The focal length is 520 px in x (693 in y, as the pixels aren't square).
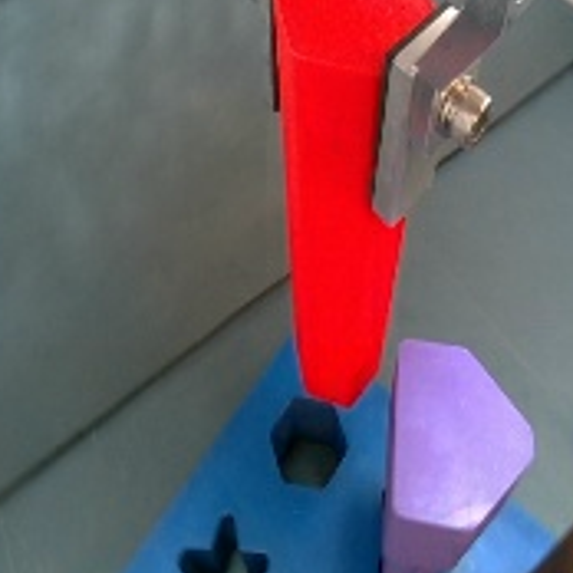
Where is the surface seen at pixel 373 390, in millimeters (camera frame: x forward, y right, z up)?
(307, 52, -46)

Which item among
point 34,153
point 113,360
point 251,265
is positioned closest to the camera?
point 34,153

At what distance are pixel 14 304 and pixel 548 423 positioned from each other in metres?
0.352

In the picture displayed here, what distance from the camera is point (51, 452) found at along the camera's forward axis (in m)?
0.348

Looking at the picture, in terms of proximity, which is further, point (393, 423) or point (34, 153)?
point (34, 153)

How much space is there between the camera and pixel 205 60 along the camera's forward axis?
36.1cm

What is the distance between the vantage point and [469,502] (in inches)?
6.93

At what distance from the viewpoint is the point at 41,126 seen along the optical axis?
0.326 m

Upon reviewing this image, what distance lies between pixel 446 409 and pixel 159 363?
0.232 m

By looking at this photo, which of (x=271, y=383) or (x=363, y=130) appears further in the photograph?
(x=271, y=383)

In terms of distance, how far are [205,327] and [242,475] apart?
0.111 m

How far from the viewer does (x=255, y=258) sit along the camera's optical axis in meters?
0.390

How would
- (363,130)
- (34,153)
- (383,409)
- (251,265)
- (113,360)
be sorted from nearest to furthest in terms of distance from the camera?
(363,130)
(383,409)
(34,153)
(113,360)
(251,265)

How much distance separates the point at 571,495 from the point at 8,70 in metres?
0.403

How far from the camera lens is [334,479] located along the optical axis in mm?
285

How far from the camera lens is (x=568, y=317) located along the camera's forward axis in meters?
0.378

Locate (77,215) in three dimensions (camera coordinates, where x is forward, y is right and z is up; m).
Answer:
(0.339, -0.136, 0.035)

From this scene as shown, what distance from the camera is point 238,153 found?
0.376 meters

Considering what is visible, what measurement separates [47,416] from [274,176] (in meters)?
0.197

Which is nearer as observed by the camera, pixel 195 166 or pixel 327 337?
pixel 327 337

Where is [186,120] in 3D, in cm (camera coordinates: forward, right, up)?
(35.9, -7.0, 8.8)

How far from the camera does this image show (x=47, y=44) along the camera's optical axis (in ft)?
1.057

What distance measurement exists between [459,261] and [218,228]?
0.624 ft
